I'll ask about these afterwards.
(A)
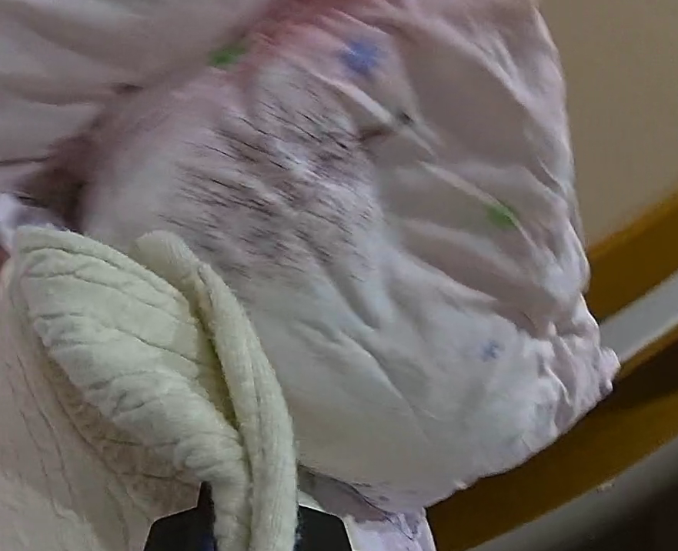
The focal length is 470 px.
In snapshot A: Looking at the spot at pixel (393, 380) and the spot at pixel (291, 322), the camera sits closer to the spot at pixel (291, 322).
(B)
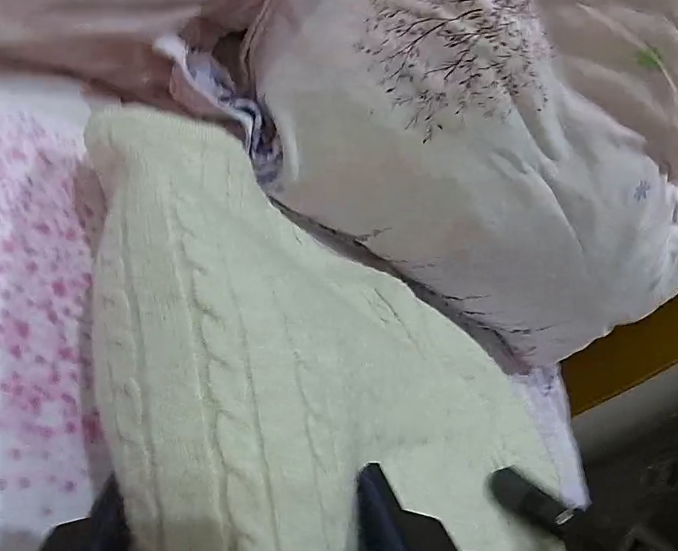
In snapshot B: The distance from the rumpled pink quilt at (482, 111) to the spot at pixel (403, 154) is 5.0 centimetres.
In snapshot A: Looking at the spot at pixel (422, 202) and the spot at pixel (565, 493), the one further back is the spot at pixel (565, 493).
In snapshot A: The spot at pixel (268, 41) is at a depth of 23.6 centimetres.
